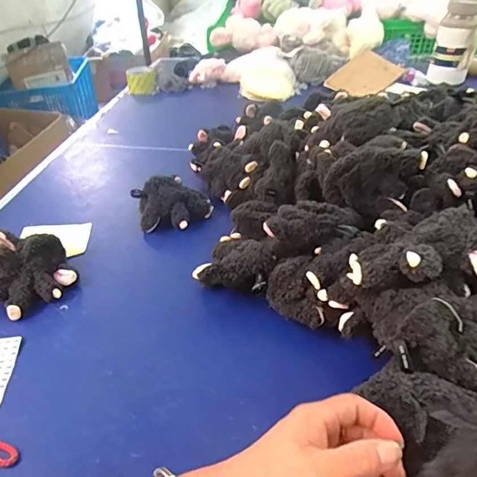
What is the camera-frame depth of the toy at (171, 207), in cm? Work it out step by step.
Edges: (138, 205), (213, 205)
Real size across the view: about 12.9 cm
Size in pixels = 213 - 138 = 75 px
Focal length: about 410 px
Depth = focal length * real size / size in pixels = 410 * 12.9 / 75 = 70.5 cm
